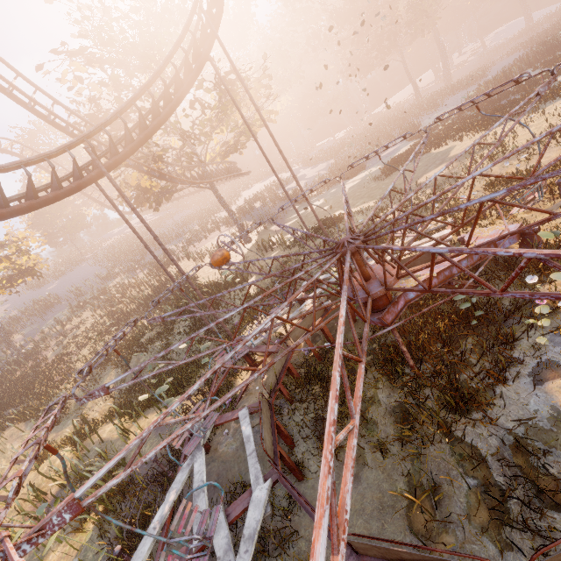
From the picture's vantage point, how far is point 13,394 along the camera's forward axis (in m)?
20.2

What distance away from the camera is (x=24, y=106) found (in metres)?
15.0

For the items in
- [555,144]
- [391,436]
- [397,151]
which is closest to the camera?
[391,436]

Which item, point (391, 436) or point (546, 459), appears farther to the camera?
point (391, 436)

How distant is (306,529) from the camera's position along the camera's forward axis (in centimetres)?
517

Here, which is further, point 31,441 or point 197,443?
point 31,441

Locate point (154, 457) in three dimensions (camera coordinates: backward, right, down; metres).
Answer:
(-7.32, -3.28, 4.61)

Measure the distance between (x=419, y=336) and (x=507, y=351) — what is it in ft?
5.40

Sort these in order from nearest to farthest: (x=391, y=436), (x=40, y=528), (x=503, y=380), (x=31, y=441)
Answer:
(x=40, y=528), (x=503, y=380), (x=391, y=436), (x=31, y=441)

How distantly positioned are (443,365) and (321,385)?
3132 mm

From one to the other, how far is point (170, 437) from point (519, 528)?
14.2 ft

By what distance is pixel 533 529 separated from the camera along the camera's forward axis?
3.61 meters

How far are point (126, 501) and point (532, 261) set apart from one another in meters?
12.3

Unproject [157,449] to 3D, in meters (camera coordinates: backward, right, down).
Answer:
(-2.68, -1.18, 1.61)

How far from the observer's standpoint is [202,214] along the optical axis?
49875 mm

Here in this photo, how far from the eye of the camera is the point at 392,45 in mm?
43781

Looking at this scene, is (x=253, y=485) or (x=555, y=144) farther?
(x=555, y=144)

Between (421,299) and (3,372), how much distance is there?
3314 cm

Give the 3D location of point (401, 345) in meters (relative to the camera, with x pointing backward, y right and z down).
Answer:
(-5.58, 2.40, 1.30)

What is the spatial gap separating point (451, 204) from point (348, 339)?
761cm

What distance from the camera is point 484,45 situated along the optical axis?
2630 inches

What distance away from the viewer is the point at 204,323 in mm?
15734

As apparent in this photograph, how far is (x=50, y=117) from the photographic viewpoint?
50.9 feet
